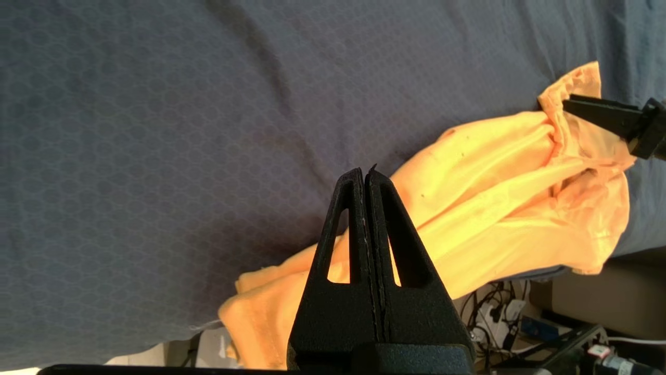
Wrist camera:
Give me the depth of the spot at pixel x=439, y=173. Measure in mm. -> 250 mm
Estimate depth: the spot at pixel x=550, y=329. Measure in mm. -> 1302 mm
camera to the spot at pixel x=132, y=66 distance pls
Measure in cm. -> 15.2 cm
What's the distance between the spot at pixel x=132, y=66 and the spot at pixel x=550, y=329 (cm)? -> 159.6 cm
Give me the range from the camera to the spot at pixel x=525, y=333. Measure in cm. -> 136.9 cm
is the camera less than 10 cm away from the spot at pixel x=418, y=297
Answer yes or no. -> Yes
